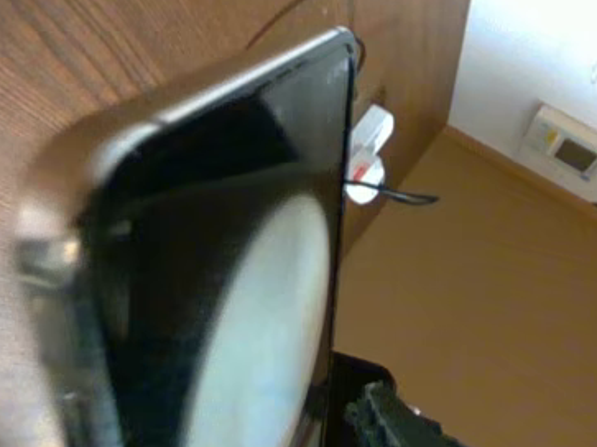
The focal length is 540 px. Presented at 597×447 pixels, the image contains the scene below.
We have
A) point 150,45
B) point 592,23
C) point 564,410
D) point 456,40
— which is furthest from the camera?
point 564,410

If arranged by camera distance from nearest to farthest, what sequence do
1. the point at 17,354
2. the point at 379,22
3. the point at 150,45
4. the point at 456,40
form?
the point at 150,45 < the point at 17,354 < the point at 379,22 < the point at 456,40

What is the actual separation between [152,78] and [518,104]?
68.4 cm

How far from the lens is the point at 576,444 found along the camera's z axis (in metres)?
0.812

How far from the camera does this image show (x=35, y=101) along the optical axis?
0.248 m

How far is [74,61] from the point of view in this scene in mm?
253

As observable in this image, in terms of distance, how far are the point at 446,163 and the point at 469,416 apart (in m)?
0.447

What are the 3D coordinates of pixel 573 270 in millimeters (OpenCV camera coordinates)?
(453, 77, 899)

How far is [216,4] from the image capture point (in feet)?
1.023

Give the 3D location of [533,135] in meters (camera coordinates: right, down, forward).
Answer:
(0.378, -0.142, 0.875)

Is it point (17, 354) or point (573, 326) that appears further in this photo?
point (573, 326)

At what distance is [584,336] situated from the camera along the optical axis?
86.1 centimetres

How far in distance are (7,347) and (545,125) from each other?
788 mm

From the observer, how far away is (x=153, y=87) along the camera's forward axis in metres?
0.310

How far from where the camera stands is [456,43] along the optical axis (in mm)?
765

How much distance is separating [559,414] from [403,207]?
41.9cm

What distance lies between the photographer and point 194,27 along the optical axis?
0.308 meters

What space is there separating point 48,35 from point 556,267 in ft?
2.874

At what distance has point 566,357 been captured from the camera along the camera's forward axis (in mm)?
854

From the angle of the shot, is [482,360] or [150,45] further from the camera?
[482,360]

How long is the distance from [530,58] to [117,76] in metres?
0.616

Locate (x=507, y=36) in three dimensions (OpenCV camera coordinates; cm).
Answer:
(27.5, -24.7, 71.6)

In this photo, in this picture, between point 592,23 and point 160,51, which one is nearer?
point 160,51
